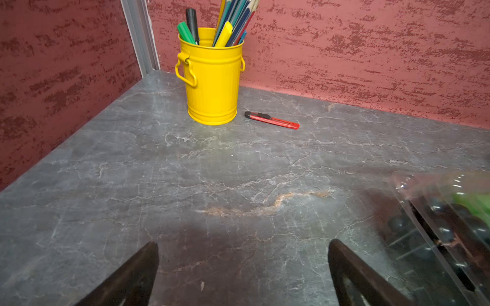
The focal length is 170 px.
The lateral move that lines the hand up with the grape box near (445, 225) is 16cm right.
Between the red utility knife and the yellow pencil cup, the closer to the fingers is the yellow pencil cup.
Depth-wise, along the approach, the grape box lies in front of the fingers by 4cm.
